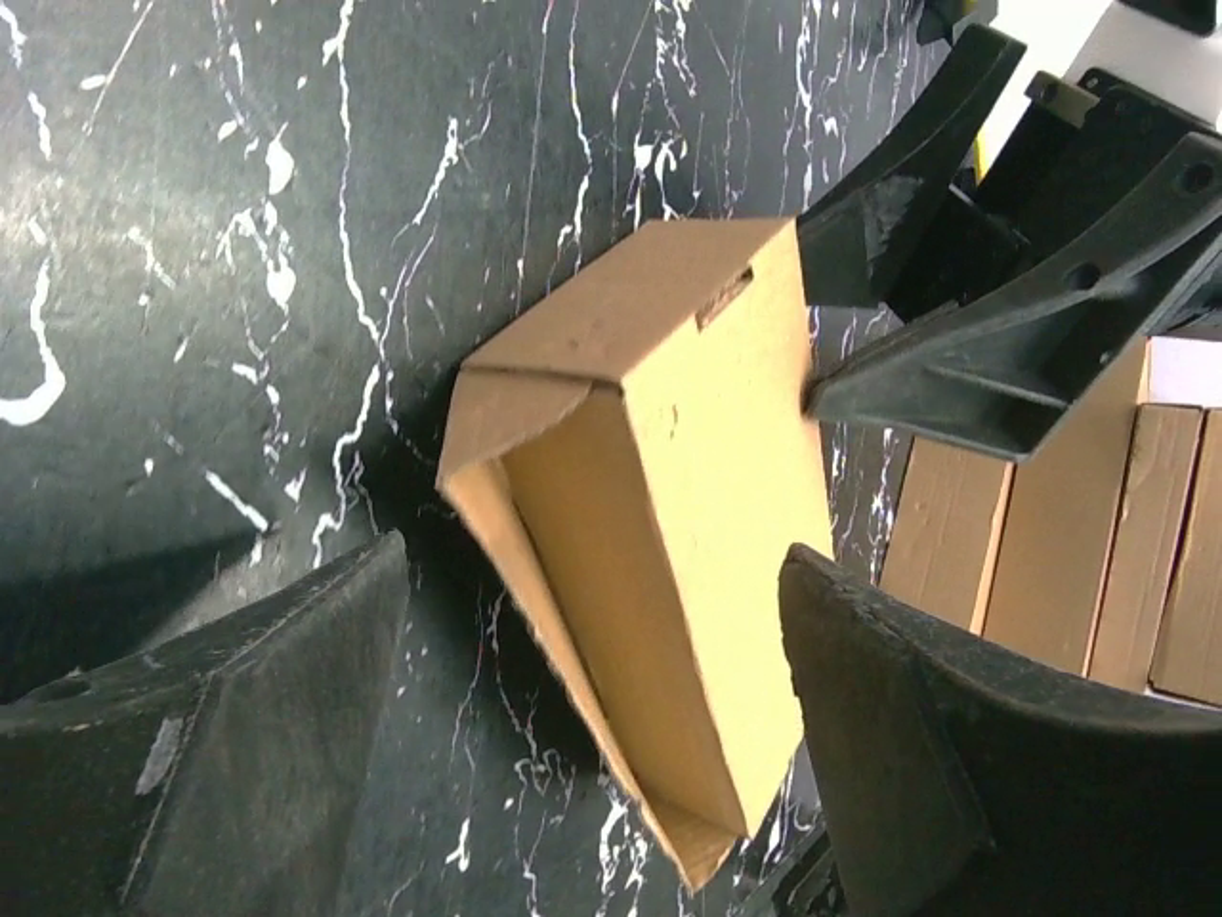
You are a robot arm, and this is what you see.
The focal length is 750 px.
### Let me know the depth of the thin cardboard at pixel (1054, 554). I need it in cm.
48.7 centimetres or so.

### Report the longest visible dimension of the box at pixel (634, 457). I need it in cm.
About 18.6 centimetres.

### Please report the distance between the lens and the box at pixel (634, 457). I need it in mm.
Somewhere near 167 millimetres.

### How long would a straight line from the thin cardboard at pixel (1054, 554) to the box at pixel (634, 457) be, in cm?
Roughly 43.7 centimetres in a straight line.

